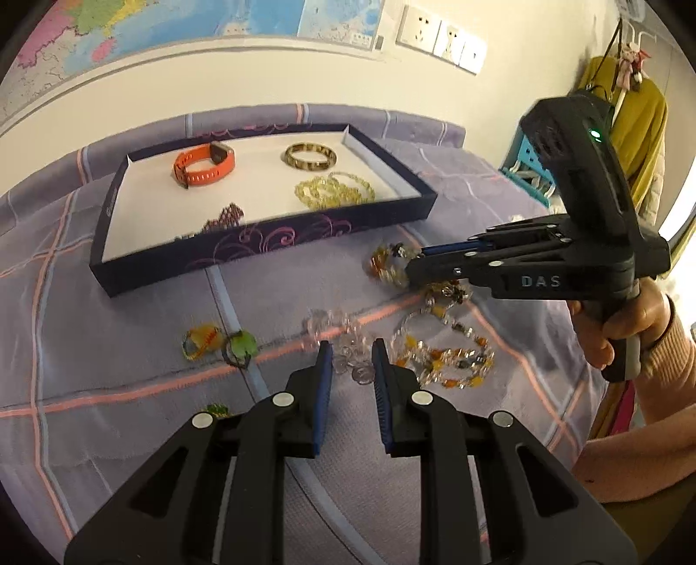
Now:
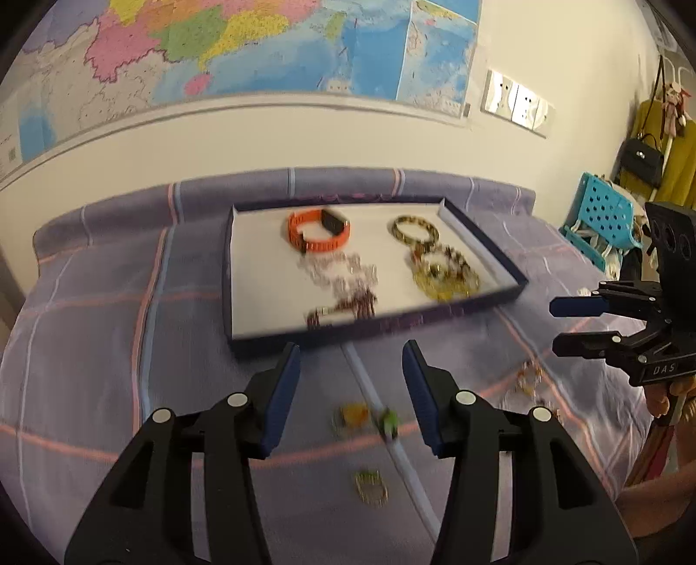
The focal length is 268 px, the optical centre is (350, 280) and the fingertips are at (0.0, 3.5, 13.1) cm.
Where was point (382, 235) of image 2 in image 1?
[274, 163]
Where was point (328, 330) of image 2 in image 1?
[185, 243]
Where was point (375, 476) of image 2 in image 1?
[227, 410]
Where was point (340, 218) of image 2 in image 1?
[225, 148]
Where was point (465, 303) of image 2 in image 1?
[348, 211]
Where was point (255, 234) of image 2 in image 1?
[147, 178]
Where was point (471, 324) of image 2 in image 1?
[364, 240]
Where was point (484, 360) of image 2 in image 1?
[377, 276]
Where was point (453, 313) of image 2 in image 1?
[338, 226]
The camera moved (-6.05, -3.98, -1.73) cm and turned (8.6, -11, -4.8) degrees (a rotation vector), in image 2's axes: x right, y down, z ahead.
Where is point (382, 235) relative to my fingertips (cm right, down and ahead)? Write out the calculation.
Same point in image 1: (274, 163)
Lens distortion: too large to triangulate
Depth by eye ≈ 31.6 cm
Right of the camera = (x - centre x) * depth / focal length = (382 - 350) * 31.6 / 268 = 3.8 cm
Down from the camera = (y - centre y) * depth / focal length = (235 - 280) * 31.6 / 268 = -5.3 cm
Offset = (right, down, depth) - fingertips = (3.8, -5.3, 31.6) - (0.0, 3.5, 13.1) = (3.8, -8.8, 18.5) cm
Between the fingers? no
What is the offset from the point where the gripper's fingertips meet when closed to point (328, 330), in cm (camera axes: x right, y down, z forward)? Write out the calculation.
Same point in image 1: (185, 243)
Lens distortion: too large to triangulate
Depth by eye ≈ 18.0 cm
Right of the camera = (x - centre x) * depth / focal length = (328 - 350) * 18.0 / 268 = -1.5 cm
Down from the camera = (y - centre y) * depth / focal length = (330 - 280) * 18.0 / 268 = 3.4 cm
Offset = (right, down, depth) - fingertips = (-1.5, 3.4, 18.0) - (0.0, 3.5, 13.1) = (-1.5, -0.1, 4.9) cm
Between the fingers? no
